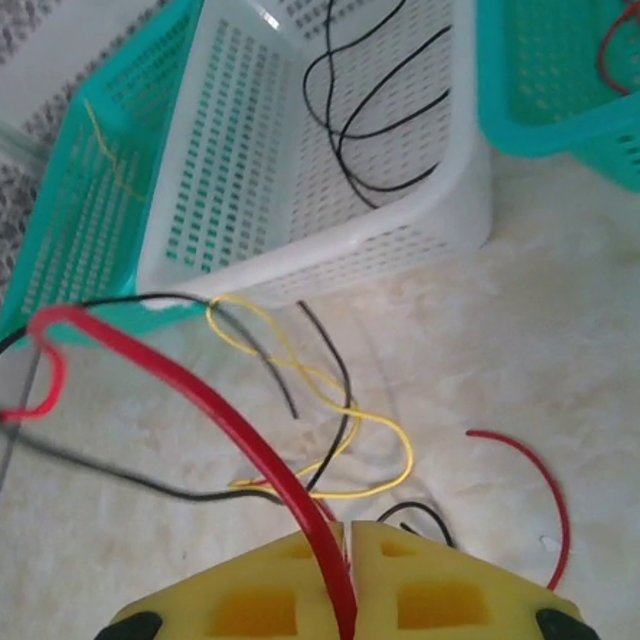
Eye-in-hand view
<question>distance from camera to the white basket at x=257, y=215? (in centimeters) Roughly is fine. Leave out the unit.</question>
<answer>48</answer>
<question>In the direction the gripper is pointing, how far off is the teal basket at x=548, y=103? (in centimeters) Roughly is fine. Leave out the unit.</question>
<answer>22</answer>
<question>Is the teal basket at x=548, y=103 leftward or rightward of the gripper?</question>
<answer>right</answer>
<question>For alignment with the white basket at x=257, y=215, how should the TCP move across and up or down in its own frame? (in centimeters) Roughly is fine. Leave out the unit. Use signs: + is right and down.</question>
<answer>(-7, 4)</answer>
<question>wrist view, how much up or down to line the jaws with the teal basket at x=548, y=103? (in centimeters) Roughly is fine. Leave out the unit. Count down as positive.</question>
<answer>-6</answer>
